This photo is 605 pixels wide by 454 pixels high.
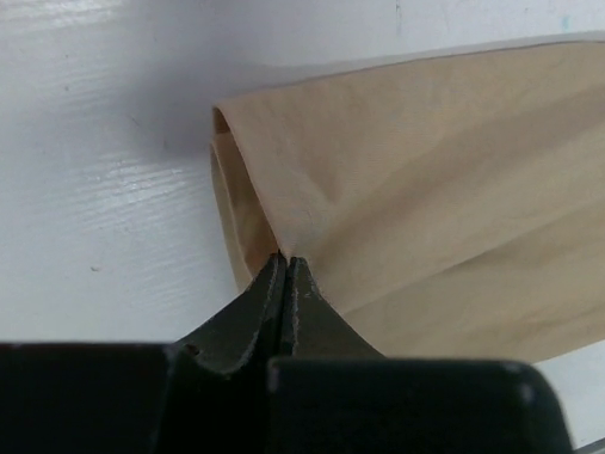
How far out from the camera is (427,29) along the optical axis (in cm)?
19.7

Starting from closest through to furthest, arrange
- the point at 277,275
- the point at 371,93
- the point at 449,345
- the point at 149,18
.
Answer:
the point at 277,275 → the point at 149,18 → the point at 371,93 → the point at 449,345

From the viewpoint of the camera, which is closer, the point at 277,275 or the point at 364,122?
the point at 277,275

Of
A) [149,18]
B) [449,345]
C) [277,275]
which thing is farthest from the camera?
[449,345]

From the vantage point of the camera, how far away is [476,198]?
0.228m

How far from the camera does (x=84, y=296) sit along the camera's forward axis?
21.4 cm

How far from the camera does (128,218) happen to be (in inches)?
7.95

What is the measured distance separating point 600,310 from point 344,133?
22.6 cm

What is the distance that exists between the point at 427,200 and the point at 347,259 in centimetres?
4.8

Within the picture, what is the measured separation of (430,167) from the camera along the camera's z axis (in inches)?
8.60

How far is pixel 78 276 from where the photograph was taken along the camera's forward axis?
20.8 cm

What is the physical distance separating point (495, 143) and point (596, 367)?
230mm

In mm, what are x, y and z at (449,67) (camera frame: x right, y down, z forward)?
(65, -71, 204)

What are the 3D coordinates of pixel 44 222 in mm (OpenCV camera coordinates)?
(-107, -2, 194)

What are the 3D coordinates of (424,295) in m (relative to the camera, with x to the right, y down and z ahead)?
(0.067, 0.038, 0.258)

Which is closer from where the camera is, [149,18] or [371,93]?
[149,18]

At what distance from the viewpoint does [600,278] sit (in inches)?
11.53

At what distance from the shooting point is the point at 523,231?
0.815ft

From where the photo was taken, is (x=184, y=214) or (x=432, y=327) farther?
(x=432, y=327)

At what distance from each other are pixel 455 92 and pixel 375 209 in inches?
2.53

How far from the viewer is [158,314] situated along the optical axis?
0.749ft

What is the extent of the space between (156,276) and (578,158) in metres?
0.219

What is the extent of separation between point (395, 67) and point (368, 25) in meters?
0.022
